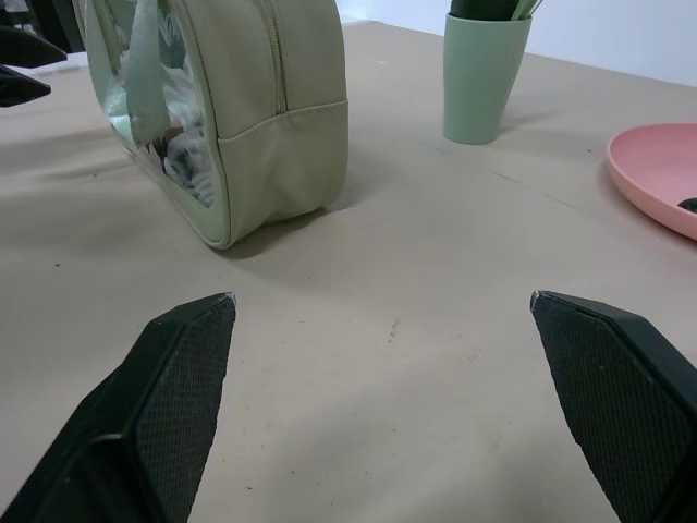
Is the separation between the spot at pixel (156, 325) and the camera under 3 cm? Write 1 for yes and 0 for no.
0
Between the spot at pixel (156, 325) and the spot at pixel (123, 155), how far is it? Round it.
37 cm
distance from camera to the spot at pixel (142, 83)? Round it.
25 cm
